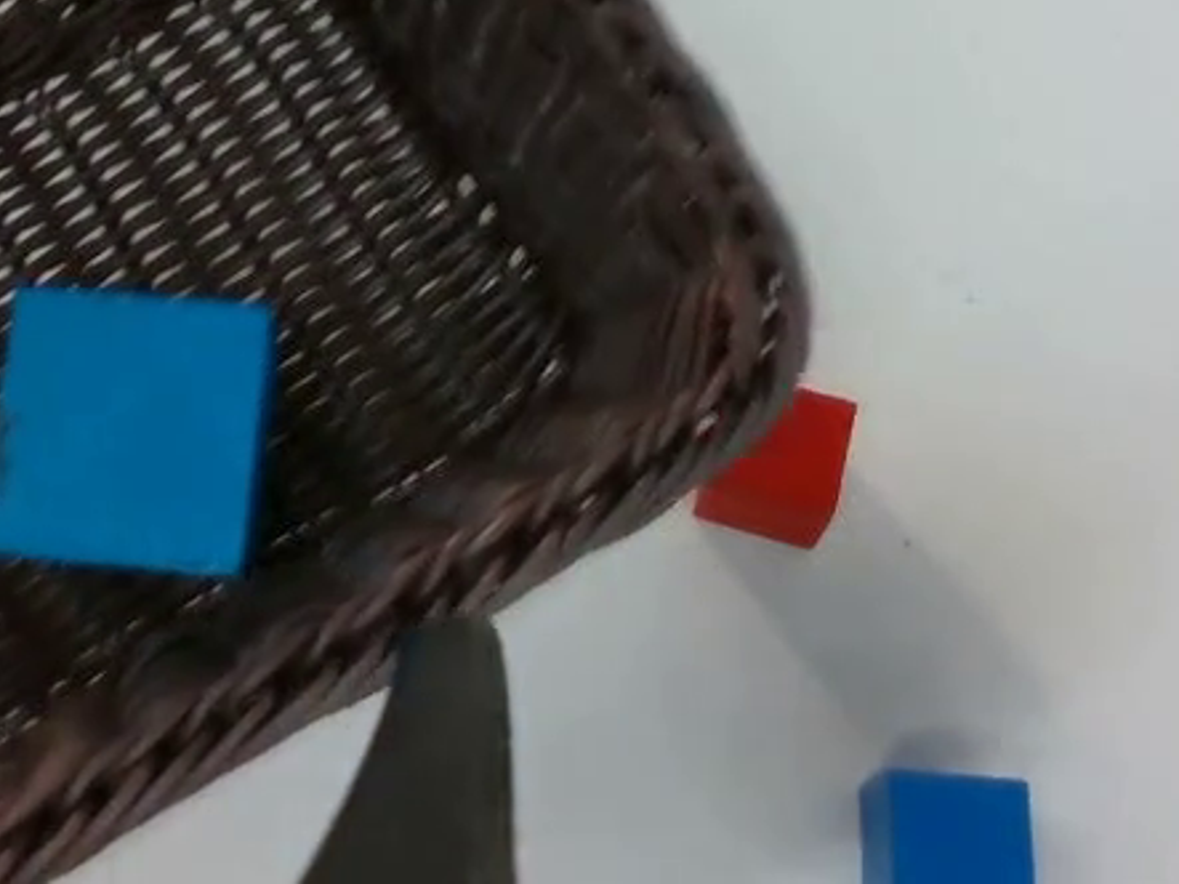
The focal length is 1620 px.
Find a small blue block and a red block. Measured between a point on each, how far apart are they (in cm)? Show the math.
Small blue block: at (948, 832), depth ≈ 33.5 cm
Red block: at (786, 461), depth ≈ 37.3 cm
Difference across the image ≈ 7.5 cm
Depth difference = 37.3 - 33.5 = 3.8 cm
Total distance = sqrt(difference across the image^2 + depth difference^2) = sqrt(7.5^2 + 3.8^2) = 8.4 cm
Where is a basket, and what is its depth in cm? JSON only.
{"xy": [629, 195], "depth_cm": 33.0}
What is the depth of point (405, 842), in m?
0.08
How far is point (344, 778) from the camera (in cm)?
37.1
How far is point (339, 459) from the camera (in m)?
0.39
